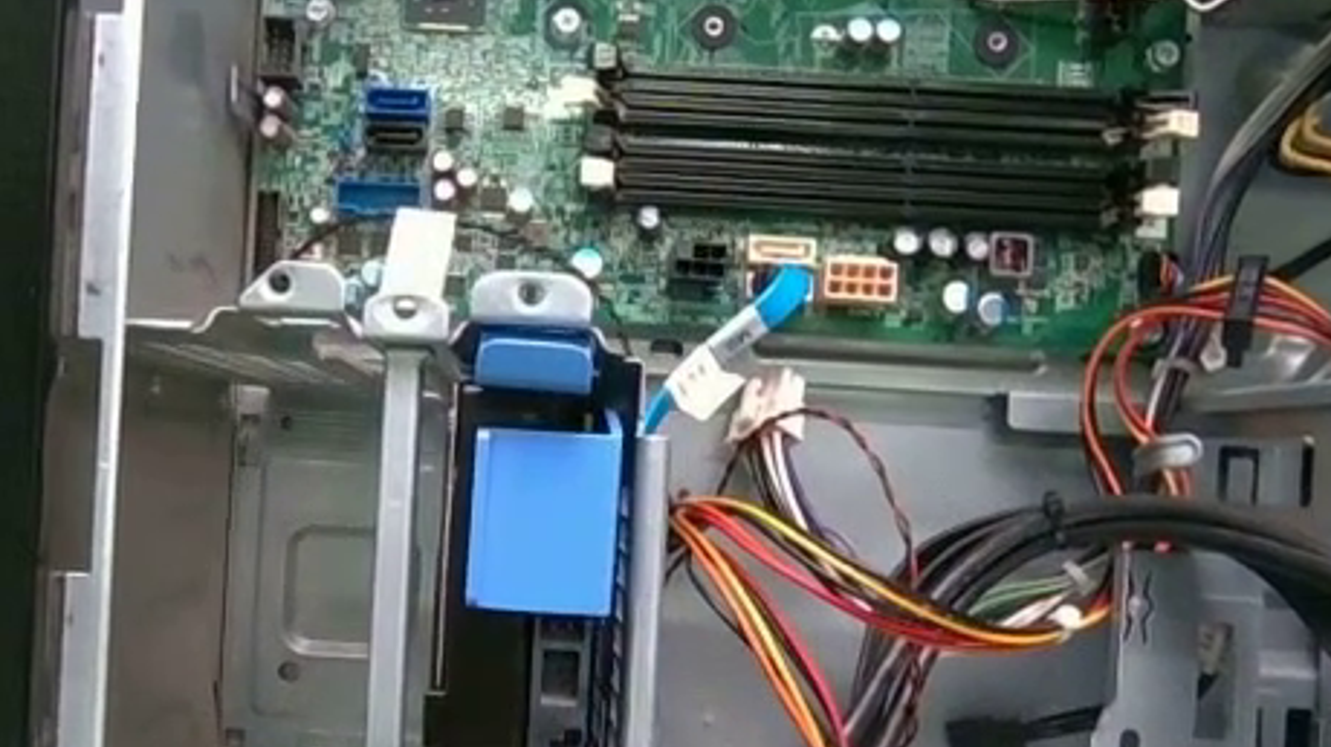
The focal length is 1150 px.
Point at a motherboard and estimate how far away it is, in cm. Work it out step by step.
Pixel: (632, 13)
Edge pixels: (261, 53), (1184, 53)
Size in the image = 1184 − 261 = 923 px
Real size ≈ 24.0 cm
Distance = focal length × real size / size in the image = 1150 × 24.0 / 923 = 29.9 cm
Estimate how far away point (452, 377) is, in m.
0.170
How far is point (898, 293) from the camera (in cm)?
29.8
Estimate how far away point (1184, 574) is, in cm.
25.7
